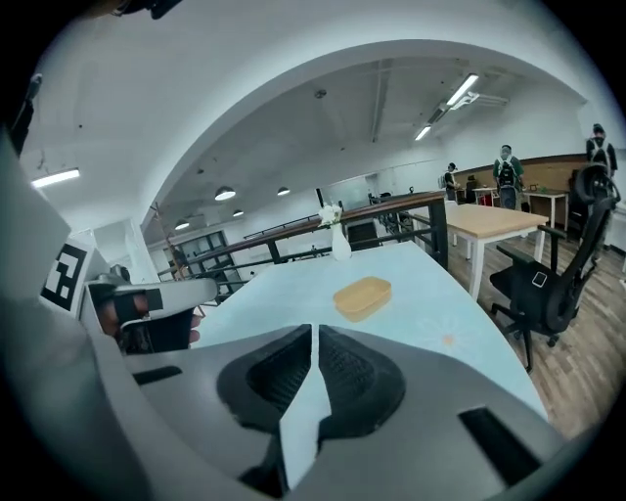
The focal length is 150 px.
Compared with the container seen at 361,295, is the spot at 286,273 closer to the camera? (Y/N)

N

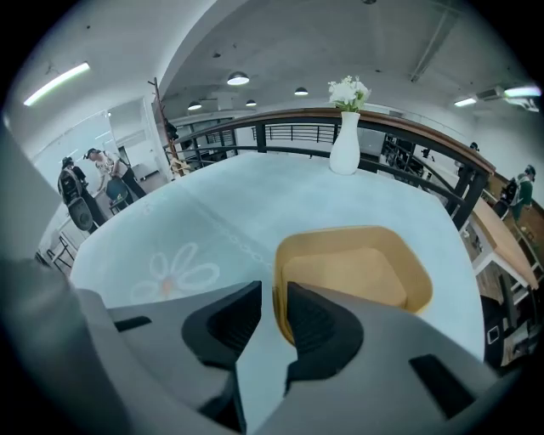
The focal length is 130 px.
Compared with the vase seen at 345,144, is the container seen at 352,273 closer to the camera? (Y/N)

Y

